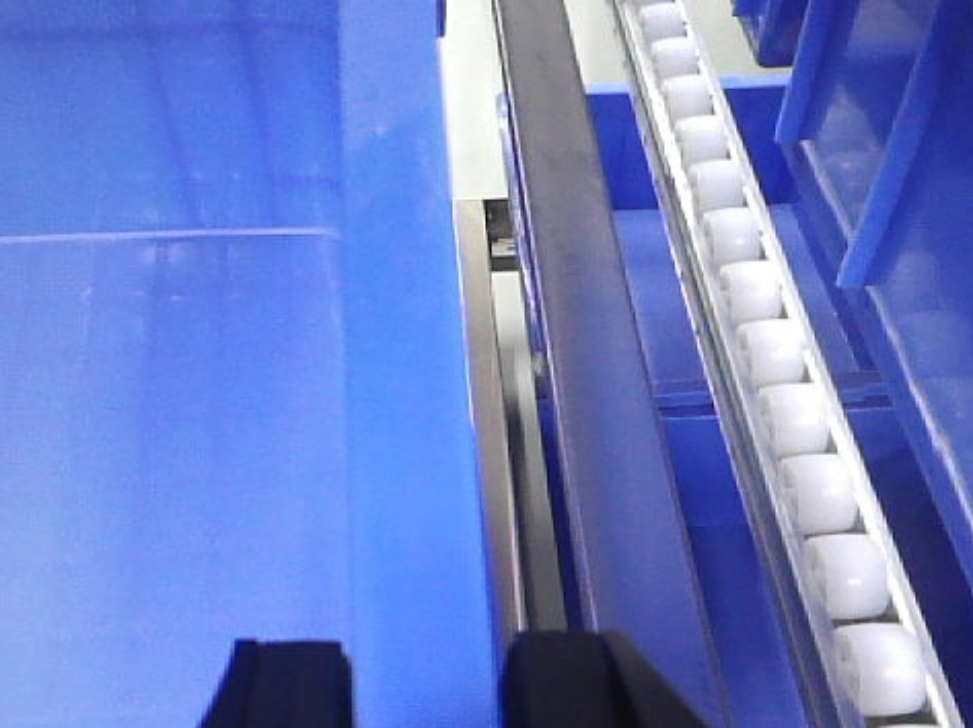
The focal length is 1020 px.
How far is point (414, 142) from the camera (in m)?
0.187
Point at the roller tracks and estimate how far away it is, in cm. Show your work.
Location: (801, 484)
Endpoints: (742, 486), (854, 444)
Size in pixels = sqrt((854 - 742)^2 + (486 - 444)^2) = 120 px
Real size: about 4.6 cm
Depth = focal length * real size / size in pixels = 1020 * 4.6 / 120 = 39.1 cm
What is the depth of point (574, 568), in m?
0.324
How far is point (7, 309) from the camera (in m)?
0.313
